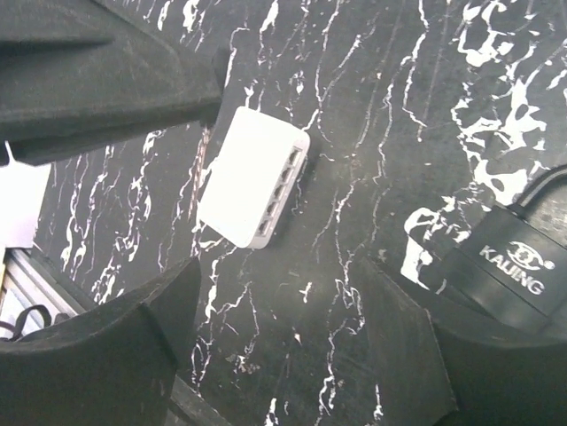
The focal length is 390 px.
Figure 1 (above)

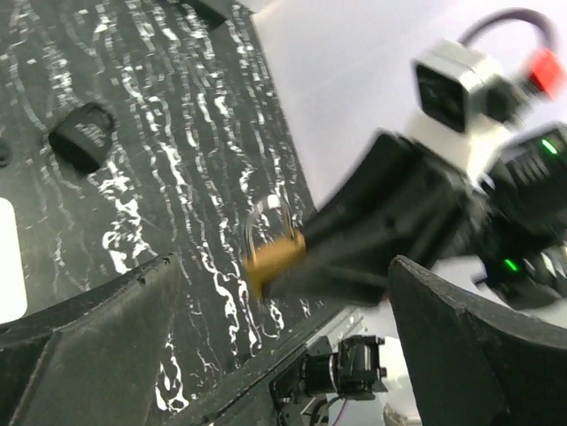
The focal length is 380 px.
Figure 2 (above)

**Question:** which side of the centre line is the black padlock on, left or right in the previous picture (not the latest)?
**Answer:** right

